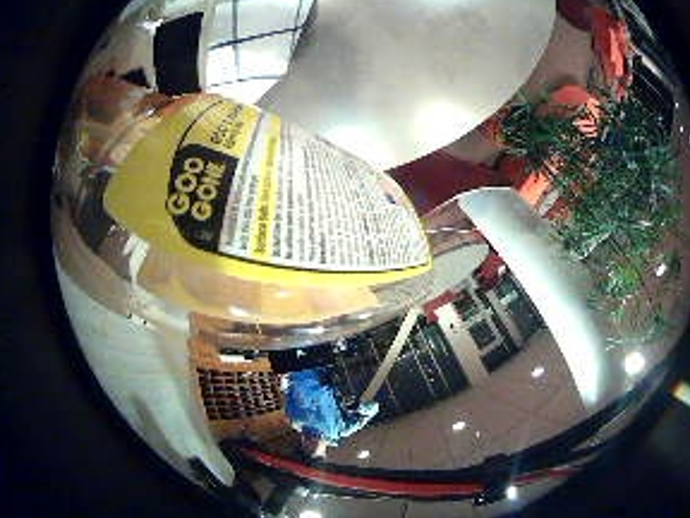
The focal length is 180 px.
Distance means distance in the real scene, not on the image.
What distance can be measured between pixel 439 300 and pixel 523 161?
2.550m

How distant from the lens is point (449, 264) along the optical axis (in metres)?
0.859

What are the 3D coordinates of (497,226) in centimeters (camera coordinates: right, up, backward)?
(140.6, 22.5, -128.4)

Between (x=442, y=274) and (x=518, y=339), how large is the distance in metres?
1.554

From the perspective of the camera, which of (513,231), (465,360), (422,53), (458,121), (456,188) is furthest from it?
(465,360)

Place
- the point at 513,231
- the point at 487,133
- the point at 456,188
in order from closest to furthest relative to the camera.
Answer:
the point at 456,188 → the point at 487,133 → the point at 513,231

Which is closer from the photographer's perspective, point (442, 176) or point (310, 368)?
point (442, 176)

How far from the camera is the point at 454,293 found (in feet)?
9.179

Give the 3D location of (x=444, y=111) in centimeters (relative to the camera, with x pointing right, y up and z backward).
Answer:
(15.6, 23.3, -19.4)

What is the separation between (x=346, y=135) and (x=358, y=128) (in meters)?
0.021

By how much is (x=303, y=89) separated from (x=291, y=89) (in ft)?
0.049

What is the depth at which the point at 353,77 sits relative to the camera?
0.149 metres

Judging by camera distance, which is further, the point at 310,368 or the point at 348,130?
the point at 310,368

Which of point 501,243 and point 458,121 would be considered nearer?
point 458,121

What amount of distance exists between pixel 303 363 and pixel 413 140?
1.259 m

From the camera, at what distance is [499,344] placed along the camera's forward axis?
91.65 inches

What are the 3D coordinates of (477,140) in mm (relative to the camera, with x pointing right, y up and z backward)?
(1136, 977, -1036)

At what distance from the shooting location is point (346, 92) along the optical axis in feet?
0.540

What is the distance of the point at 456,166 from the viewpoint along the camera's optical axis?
45.7 centimetres

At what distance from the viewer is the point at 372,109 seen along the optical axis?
18.8 centimetres

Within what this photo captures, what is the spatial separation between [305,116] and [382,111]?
10.9 cm

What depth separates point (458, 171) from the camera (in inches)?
17.27

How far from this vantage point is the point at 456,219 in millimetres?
2158
